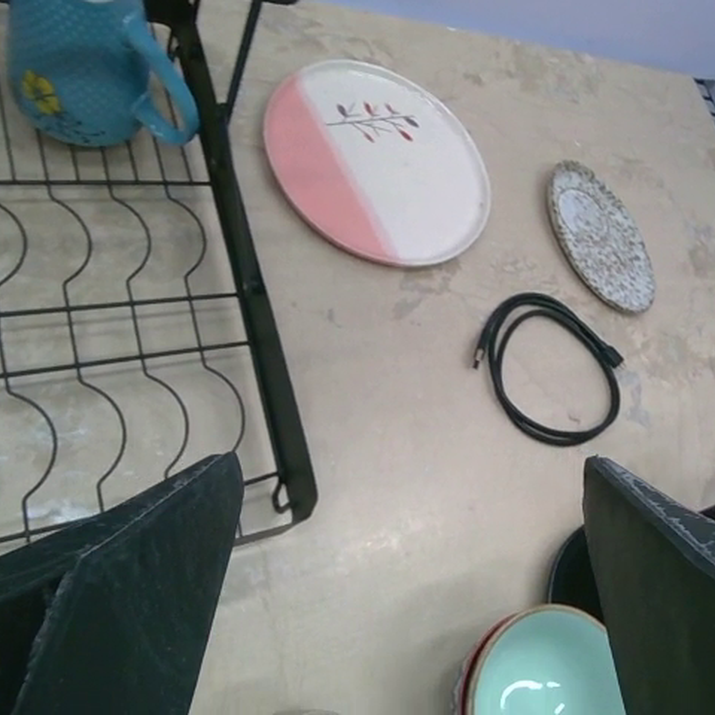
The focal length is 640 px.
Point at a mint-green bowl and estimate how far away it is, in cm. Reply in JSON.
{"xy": [545, 674], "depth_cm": 40.9}
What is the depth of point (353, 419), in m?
0.467
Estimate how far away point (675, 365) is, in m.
0.651
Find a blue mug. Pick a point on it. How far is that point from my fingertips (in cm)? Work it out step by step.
Where the fingertips would meet: at (409, 467), depth: about 14.8 cm
Blue mug: at (84, 51), depth: about 36.8 cm
Forward = object depth - fingertip depth = 36.8 - 14.8 = 22.0 cm
Right of the fingertips: about -20.0 cm
Down from the fingertips: about -20.3 cm
Total distance = sqrt(forward^2 + right^2 + down^2) = sqrt(22.0^2 + (-20.0)^2 + (-20.3)^2) = 36.0 cm
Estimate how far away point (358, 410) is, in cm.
47.1
